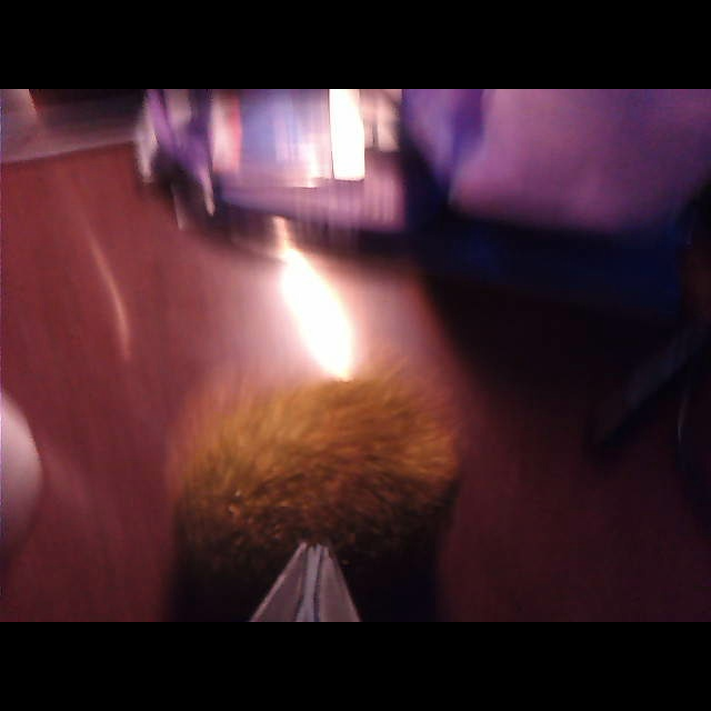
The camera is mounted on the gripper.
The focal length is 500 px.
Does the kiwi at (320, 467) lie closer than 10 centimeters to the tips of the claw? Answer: yes
